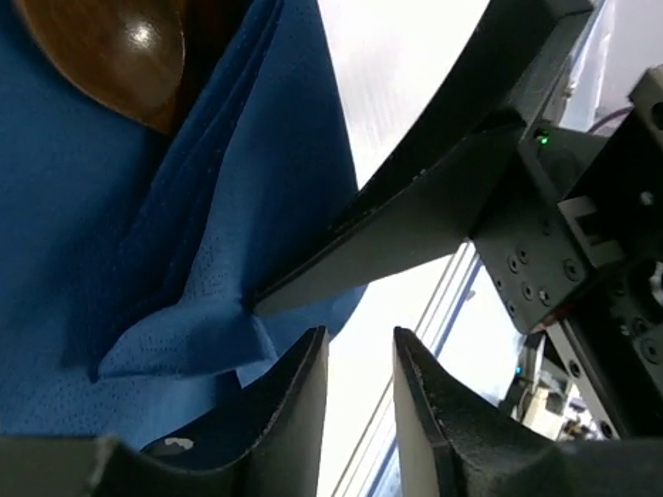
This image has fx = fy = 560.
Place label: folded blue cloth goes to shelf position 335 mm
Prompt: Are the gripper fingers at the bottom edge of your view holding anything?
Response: No, the two dark fingers at the bottom are apart with nothing held between them.

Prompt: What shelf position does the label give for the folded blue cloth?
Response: 335 mm

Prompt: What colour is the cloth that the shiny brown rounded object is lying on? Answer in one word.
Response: Blue

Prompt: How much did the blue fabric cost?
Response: Can't tell from the photo.

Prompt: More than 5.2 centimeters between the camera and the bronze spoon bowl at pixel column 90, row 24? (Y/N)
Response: Y

